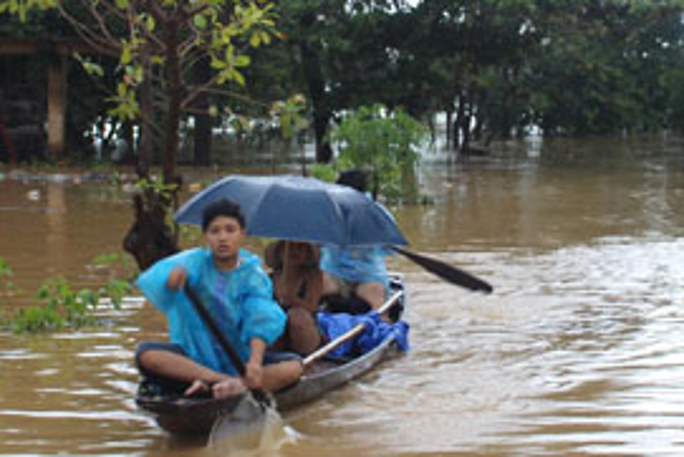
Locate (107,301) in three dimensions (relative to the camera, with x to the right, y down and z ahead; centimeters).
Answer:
(-187, 58, 1211)

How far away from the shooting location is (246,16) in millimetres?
11474

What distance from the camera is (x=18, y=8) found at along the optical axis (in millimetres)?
12493

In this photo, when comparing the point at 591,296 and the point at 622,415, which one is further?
the point at 591,296

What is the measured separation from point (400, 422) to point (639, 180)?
78.3ft

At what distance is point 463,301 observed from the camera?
40.3ft

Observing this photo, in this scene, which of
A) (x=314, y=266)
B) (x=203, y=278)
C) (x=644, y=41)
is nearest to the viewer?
(x=203, y=278)

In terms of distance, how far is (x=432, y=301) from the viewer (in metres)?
12.3

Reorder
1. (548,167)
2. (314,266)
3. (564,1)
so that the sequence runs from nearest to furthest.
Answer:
(314,266) < (564,1) < (548,167)

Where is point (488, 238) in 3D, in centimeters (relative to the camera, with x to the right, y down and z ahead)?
(172, 12, 1759)

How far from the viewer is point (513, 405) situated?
7.90 metres

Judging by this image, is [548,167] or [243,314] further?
[548,167]

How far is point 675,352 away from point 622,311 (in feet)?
6.56

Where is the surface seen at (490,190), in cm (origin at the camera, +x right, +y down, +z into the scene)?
(267, -68, 2674)

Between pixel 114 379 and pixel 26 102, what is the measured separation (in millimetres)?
25278

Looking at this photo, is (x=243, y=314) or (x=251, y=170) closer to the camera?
(x=243, y=314)

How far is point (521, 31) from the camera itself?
3175cm

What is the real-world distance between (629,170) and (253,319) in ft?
94.0

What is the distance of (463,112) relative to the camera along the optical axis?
4456 cm

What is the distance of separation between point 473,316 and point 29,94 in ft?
76.9

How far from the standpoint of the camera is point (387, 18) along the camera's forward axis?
31.6 metres

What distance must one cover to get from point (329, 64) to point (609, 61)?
13.3 meters

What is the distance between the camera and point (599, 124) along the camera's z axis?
45412 millimetres
